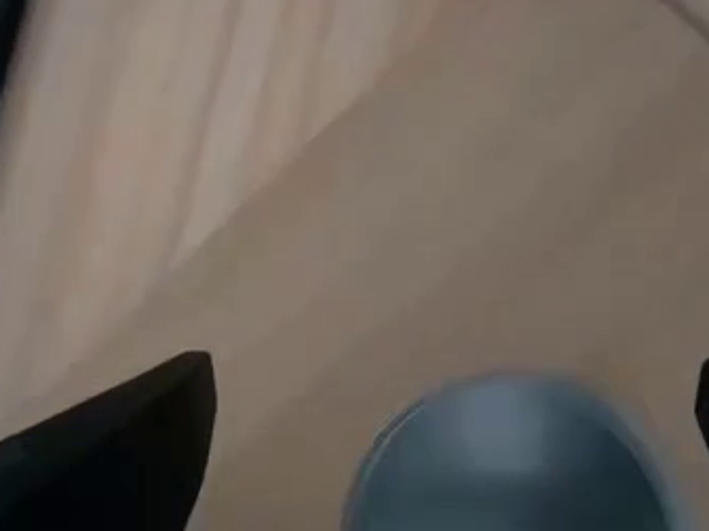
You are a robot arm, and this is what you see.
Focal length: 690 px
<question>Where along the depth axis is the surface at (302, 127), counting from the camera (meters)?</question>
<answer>Roughly 0.312 m.</answer>
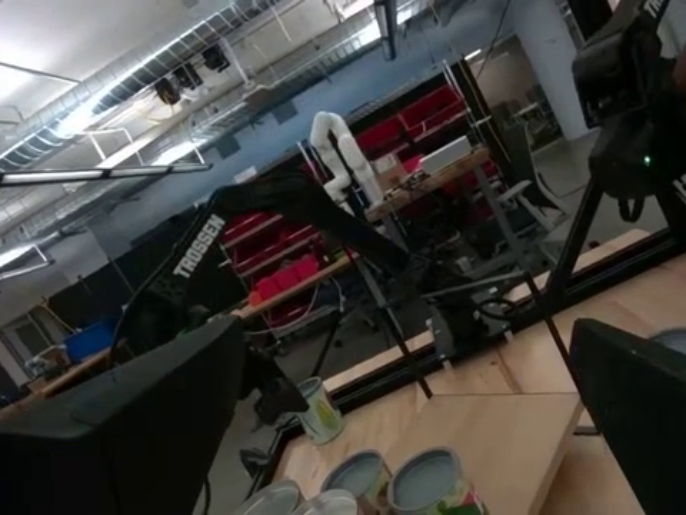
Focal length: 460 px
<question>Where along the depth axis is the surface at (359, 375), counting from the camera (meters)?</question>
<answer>Roughly 0.886 m.</answer>
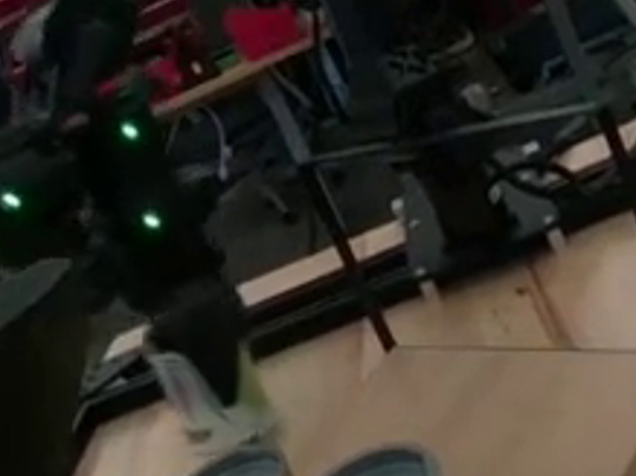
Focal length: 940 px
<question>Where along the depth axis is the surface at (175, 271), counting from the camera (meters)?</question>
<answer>Roughly 0.601 m.</answer>
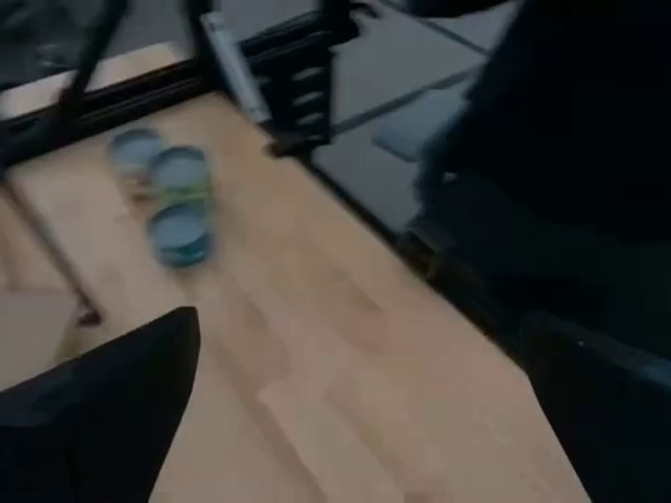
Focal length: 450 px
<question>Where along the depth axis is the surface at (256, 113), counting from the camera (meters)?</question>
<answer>Roughly 0.638 m.</answer>
